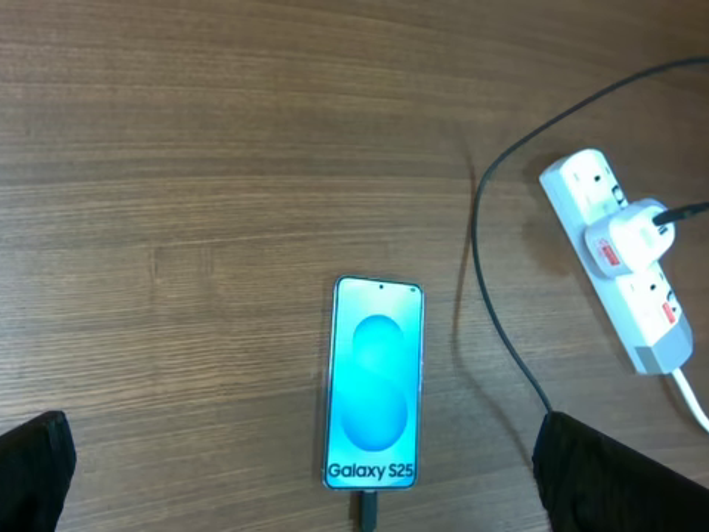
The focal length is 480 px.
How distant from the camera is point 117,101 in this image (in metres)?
0.308

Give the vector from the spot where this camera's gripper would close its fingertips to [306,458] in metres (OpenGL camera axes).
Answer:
(-0.023, -0.097, -0.229)

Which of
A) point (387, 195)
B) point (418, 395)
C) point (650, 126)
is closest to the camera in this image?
point (418, 395)

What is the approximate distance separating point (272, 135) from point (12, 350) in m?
0.220

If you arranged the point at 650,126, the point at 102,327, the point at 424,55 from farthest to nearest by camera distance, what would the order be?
the point at 650,126
the point at 424,55
the point at 102,327

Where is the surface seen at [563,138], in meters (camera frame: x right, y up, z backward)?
(0.194, 0.120, -0.467)

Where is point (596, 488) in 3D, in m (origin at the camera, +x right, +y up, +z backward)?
(0.039, -0.036, -0.080)

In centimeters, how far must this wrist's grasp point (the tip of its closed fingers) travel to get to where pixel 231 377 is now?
23.2

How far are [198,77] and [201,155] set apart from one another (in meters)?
0.059

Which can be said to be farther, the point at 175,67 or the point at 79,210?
the point at 175,67

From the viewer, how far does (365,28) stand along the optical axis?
0.396 metres

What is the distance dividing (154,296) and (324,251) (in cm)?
12.3

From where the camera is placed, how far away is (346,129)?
37.5 cm

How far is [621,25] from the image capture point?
52.4 cm

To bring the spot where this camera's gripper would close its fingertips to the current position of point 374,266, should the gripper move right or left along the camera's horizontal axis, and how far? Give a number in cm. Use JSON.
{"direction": "right", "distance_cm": 2.4}

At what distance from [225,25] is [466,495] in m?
0.396

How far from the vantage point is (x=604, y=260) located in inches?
16.17

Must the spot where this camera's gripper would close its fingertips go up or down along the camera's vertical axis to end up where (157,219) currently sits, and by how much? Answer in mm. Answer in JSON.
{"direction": "up", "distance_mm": 65}

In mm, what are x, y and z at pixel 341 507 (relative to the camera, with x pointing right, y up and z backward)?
(-9, -167, -329)

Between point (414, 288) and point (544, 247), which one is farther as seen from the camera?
point (544, 247)

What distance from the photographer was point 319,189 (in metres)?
0.358

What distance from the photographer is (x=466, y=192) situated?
1.350ft

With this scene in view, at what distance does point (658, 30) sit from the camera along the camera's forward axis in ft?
1.796

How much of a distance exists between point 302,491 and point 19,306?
0.215 metres

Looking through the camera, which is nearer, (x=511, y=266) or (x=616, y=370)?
(x=511, y=266)

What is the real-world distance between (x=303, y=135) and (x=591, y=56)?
0.328 m

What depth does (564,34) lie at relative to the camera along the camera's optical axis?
489mm
